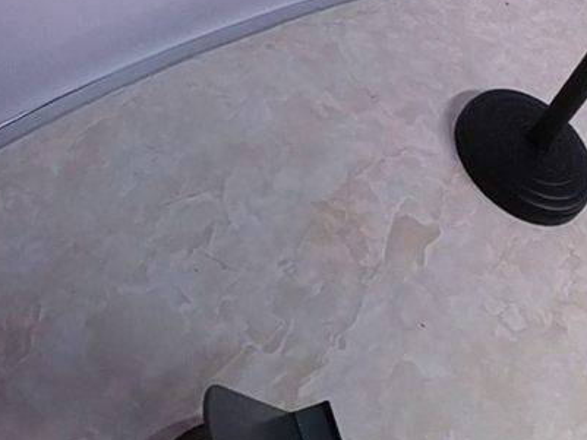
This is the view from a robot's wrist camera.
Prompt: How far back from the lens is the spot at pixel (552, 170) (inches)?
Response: 12.9 inches.

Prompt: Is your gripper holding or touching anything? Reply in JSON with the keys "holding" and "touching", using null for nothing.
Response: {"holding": null, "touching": null}

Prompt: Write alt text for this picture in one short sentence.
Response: A pale, marbled surface with a round black stand base on it and part of a dark gripper at the bottom edge.

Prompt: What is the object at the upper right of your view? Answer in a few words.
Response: A round black base with a pole

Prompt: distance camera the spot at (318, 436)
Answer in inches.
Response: 7.0 inches.

